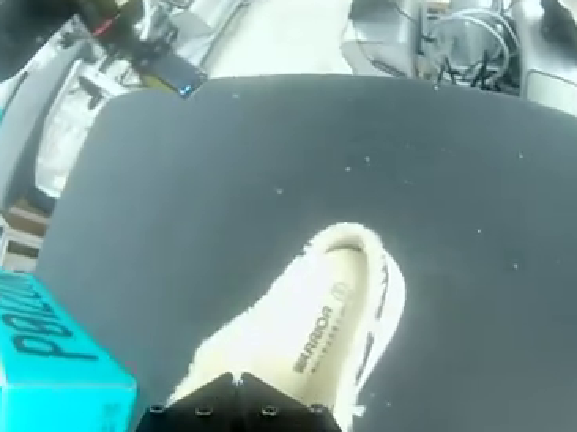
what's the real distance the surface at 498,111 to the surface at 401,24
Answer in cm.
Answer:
~79.6 centimeters.
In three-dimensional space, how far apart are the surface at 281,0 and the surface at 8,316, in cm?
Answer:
~200.3 centimeters.
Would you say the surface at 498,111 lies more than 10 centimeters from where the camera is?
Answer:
Yes.
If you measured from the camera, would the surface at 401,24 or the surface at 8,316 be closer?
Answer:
The surface at 8,316.
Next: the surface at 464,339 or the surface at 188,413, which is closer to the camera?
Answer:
The surface at 188,413.
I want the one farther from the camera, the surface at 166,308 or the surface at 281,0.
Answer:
The surface at 281,0.
